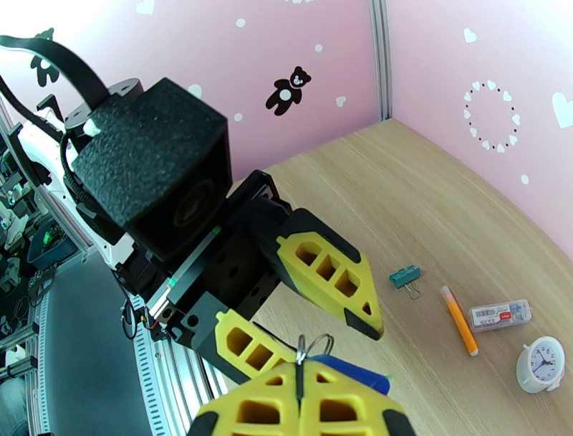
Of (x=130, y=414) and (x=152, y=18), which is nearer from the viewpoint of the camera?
(x=130, y=414)

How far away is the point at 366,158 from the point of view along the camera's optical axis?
0.75 m

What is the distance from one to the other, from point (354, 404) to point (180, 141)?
8.4 cm

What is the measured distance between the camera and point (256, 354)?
11.8cm

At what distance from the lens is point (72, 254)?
0.72 meters

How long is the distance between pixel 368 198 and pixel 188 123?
60.6cm

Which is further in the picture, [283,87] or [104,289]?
[283,87]

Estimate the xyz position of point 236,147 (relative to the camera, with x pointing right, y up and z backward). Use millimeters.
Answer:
(-164, 217, -802)

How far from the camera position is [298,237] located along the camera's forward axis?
0.14 meters

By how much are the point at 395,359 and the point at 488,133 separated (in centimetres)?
54.3

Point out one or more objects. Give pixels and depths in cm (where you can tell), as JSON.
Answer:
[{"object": "wooden table", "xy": [401, 186], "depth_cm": 65.7}, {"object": "orange pen", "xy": [458, 319], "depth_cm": 41.2}, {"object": "white clock", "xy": [541, 364]}, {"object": "small clear labelled box", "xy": [500, 314]}, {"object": "teal binder clip", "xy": [405, 275], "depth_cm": 48.9}]

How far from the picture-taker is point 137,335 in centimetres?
50.6

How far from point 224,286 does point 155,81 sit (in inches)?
25.65

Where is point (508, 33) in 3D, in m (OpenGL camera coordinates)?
(0.421, 0.383, -0.369)

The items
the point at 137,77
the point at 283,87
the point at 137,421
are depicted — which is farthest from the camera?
the point at 283,87

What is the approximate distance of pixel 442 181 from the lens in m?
0.65

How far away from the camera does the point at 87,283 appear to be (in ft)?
2.06

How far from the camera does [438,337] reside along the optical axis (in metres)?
0.41
